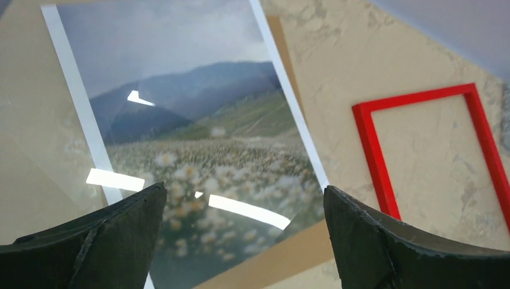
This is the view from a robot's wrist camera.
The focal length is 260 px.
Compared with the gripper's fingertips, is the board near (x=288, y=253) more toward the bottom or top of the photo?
Bottom.

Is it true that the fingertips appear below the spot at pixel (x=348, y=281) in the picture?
No.

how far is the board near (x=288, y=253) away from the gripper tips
About 26.3 cm.

